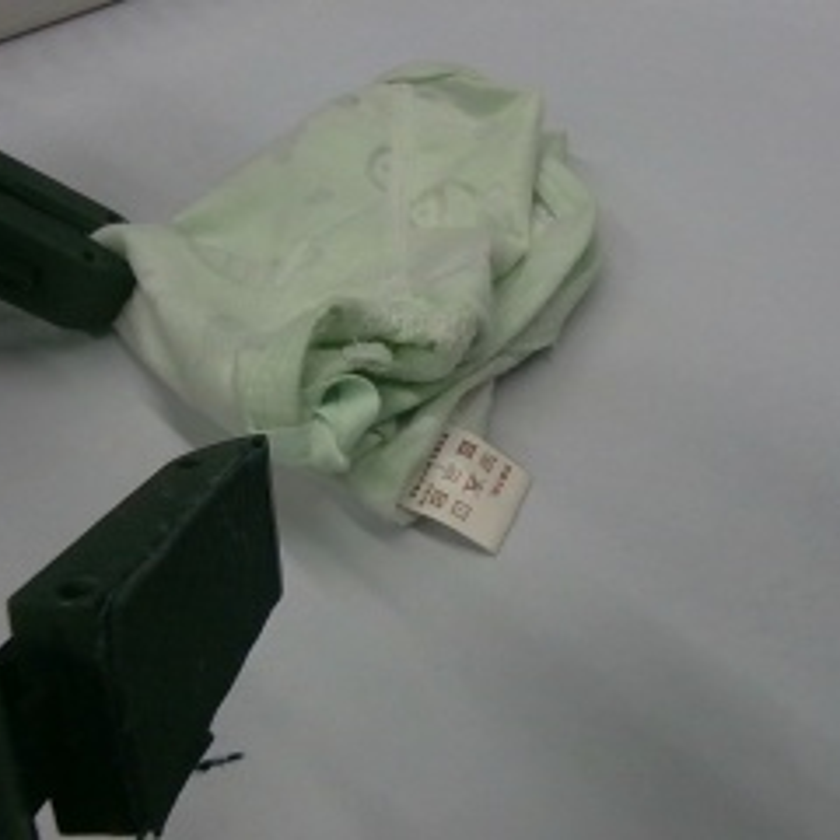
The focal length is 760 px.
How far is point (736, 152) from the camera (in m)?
0.24
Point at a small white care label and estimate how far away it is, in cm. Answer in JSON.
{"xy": [470, 491], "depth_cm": 15.4}
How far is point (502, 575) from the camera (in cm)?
14.6
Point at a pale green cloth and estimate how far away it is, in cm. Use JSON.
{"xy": [376, 267], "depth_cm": 17.5}
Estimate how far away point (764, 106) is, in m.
0.26
